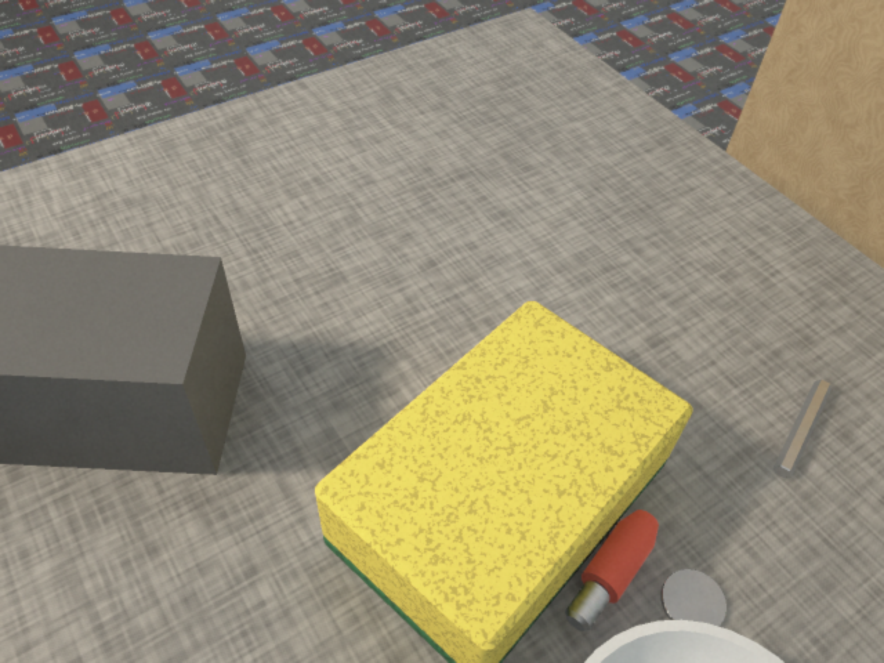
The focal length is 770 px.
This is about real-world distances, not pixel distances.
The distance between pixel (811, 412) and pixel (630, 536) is 9.4 cm.
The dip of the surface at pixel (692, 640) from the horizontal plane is 65 deg.
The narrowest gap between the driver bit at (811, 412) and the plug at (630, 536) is 5.3 cm.
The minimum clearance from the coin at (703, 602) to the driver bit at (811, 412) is 5.0 cm.
